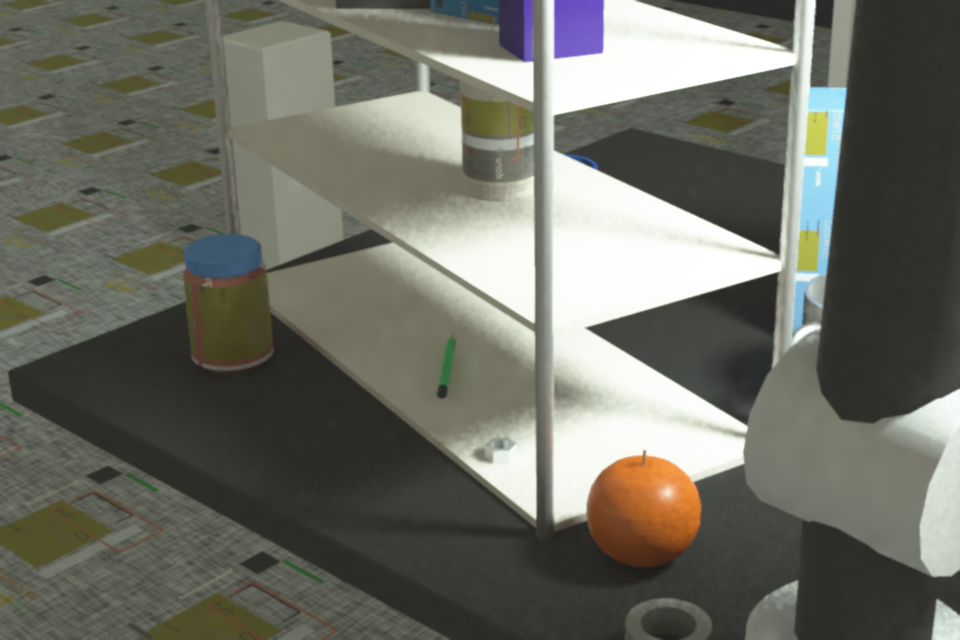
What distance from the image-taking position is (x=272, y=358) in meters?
1.257

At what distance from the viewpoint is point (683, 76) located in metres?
0.939

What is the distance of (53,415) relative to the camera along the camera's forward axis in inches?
48.01

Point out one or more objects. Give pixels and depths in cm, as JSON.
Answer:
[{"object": "jar", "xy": [227, 303], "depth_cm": 120.2}]

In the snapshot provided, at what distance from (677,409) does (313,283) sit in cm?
38.5

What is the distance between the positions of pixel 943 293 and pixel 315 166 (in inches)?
24.53

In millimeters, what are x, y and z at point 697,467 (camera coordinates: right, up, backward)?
(150, -102, -1072)

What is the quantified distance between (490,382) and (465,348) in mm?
64

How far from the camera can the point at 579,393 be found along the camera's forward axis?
1.176 meters

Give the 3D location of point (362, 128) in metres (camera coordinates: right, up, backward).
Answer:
(-0.100, 0.163, -1.322)

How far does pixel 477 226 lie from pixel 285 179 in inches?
62.01

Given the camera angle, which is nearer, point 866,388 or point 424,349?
point 866,388

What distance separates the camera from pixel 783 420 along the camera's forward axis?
2.577ft

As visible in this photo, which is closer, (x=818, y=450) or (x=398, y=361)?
(x=818, y=450)

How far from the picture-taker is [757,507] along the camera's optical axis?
3.396ft

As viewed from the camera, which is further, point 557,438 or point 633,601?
point 557,438

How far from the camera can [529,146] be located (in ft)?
3.755

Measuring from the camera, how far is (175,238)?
3144mm
